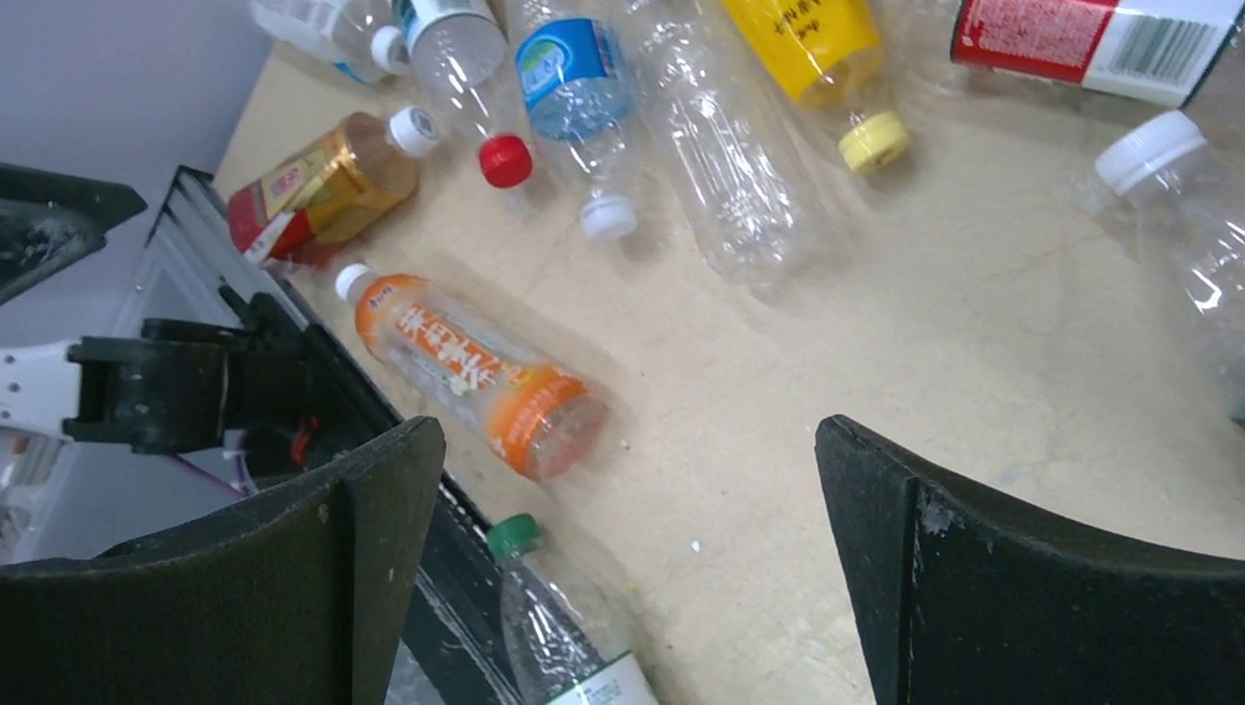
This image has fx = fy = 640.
[request] Slicing the image top to bottom at a point between the bottle at 573,660 and the white cap at 1164,138, would the white cap at 1164,138 be in the left or right half?
[reply] Right.
[request] Moving your eyes upward from the bottom of the picture, which do you hit first: the bottle at 573,660 or the white cap at 1164,138?
[reply] The bottle.
[request] With +z pointing forward from the camera, does the white cap at 1164,138 have the greater z coordinate compared with the bottle at 573,660?
[reply] No.
[request] If the white cap at 1164,138 were shoved straight away from the bottle at 573,660, which way would it slide in the camera's view, right or left?
[reply] Right.
[request] If a fog effect that thickens with distance were added to this image, which of the white cap at 1164,138 or the bottle at 573,660 would stay more clearly visible?
[reply] The white cap.
